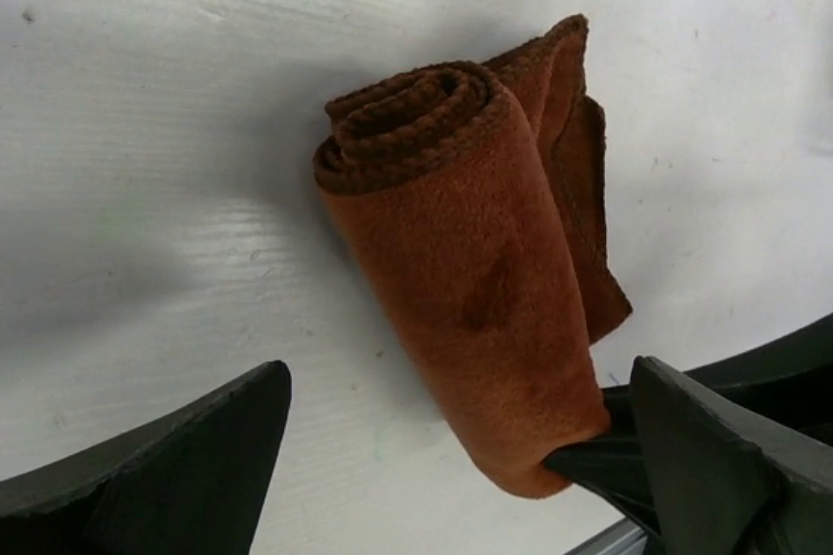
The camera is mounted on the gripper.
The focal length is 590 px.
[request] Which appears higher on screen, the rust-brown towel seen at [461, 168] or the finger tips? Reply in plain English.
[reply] In the image, the rust-brown towel seen at [461, 168] appears higher than the finger tips.
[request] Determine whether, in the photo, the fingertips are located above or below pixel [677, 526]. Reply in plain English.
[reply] The fingertips appear above pixel [677, 526] in the photo.
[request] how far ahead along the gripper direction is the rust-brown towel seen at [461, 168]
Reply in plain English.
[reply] Looking down the gripper's axis, the fingertips are behind the rust-brown towel seen at [461, 168] by 3.8 cm.
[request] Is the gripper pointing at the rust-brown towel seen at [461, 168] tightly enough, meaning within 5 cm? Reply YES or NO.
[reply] YES
